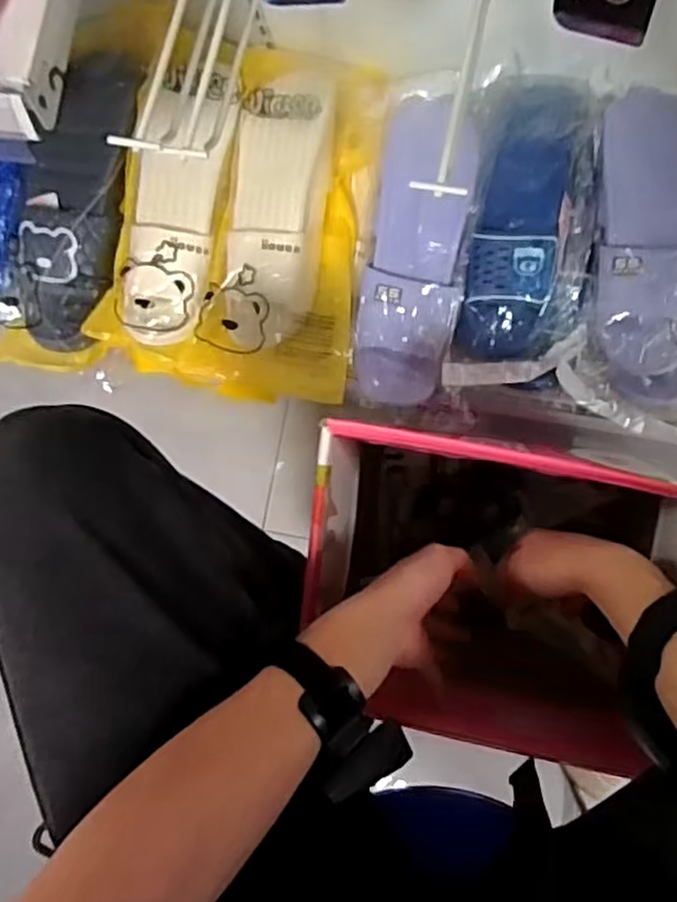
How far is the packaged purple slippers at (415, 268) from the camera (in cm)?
78.5
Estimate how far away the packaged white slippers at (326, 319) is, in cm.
81.2
